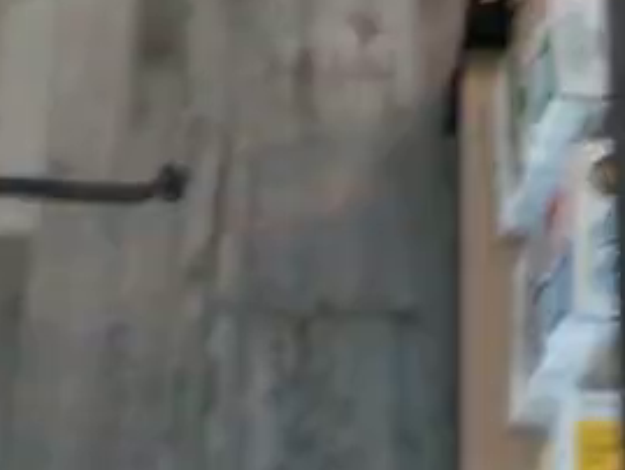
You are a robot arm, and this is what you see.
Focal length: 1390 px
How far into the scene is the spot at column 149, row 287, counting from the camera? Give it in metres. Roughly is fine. Close to 1.17 metres.
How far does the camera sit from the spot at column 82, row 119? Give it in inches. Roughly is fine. That's 49 inches.
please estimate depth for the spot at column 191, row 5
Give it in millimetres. The depth is 1306 millimetres.
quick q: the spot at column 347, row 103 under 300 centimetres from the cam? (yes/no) Yes
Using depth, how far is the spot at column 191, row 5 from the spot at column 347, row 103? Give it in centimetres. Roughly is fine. approx 17 centimetres
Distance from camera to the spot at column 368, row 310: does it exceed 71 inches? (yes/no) No
